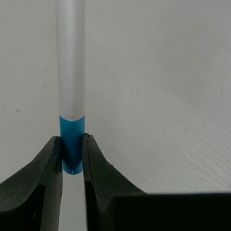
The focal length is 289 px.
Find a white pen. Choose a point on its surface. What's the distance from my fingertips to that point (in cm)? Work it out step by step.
Where the fingertips would meet: pixel (73, 142), depth ≈ 14.9 cm
White pen: pixel (69, 37), depth ≈ 12.4 cm
Ahead = object depth - fingertip depth = 12.4 - 14.9 = -2.5 cm
Right of the fingertips ≈ -0.1 cm
Down from the fingertips ≈ -4.8 cm
Straight-line distance = sqrt(ahead^2 + right^2 + down^2) = sqrt((-2.5)^2 + (-0.1)^2 + (-4.8)^2) = 5.4 cm
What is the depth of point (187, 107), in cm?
26.9
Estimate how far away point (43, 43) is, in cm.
33.9
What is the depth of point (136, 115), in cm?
28.9
